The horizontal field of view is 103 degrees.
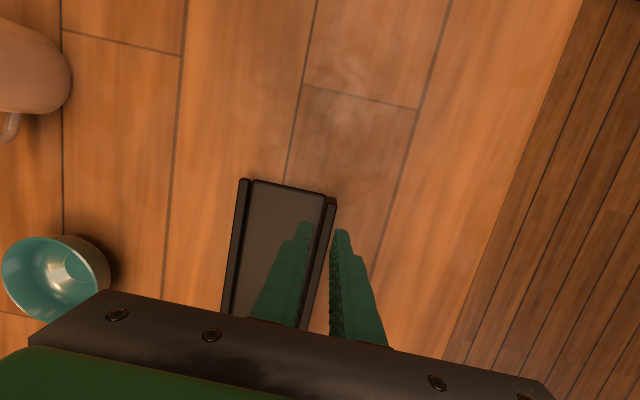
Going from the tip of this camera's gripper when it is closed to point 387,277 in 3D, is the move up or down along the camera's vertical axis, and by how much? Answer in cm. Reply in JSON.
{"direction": "down", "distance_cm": 6.6}

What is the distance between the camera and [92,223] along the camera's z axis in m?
0.32

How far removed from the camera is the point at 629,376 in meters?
1.25

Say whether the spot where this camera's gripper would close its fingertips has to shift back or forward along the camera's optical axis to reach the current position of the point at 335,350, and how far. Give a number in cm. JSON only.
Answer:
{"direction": "back", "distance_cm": 13.8}

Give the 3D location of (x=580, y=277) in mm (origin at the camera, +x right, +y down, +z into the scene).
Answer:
(1164, 346, 1141)

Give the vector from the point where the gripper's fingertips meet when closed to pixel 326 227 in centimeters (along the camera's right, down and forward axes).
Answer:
(0.6, -0.3, 5.6)

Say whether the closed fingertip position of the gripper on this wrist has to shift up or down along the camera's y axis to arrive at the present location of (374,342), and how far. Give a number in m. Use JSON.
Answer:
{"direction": "down", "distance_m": 0.018}

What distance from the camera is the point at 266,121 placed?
0.931ft

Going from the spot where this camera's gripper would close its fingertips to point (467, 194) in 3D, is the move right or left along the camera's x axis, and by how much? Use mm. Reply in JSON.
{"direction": "right", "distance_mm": 169}

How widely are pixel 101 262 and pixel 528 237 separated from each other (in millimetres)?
1417

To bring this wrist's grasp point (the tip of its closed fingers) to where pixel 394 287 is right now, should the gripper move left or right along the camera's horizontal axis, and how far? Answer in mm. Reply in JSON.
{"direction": "right", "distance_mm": 93}

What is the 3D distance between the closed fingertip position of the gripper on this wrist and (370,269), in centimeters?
14.1

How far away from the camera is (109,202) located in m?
0.31

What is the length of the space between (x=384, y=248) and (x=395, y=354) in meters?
0.25

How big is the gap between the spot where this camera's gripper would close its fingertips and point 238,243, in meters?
0.13

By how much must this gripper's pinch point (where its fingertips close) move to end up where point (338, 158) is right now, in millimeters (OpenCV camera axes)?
(20, -79, 84)

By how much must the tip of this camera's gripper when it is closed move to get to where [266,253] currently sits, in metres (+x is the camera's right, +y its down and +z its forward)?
(-0.065, 0.033, 0.100)

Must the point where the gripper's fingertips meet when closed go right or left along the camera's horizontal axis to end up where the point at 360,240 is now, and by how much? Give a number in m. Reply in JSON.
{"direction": "right", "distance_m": 0.048}

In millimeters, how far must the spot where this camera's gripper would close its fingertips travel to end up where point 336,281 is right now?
75

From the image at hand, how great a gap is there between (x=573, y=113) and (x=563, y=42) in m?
1.05
